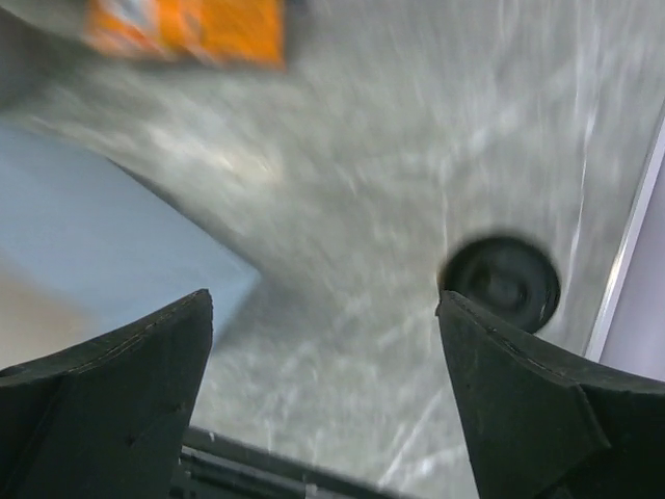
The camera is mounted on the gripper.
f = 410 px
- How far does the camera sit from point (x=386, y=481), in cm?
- 41.0 cm
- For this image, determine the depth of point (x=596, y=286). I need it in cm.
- 39.6 cm
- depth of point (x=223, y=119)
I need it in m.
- 0.410 m
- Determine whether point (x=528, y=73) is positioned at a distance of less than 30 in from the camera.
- yes
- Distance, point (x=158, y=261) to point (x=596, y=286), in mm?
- 438 mm
